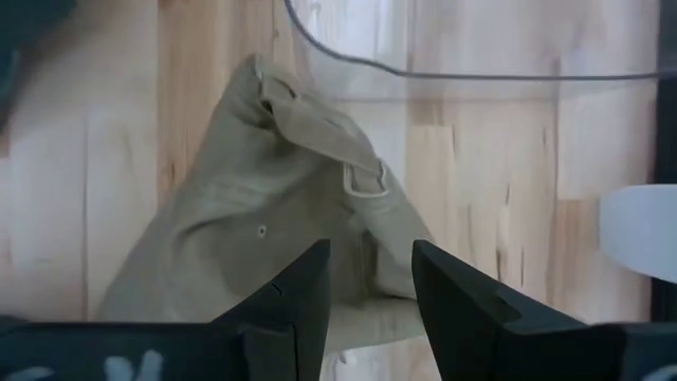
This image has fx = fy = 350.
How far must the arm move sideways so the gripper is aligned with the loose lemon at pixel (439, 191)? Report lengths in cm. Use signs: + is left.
Not in view.

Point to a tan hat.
(264, 212)

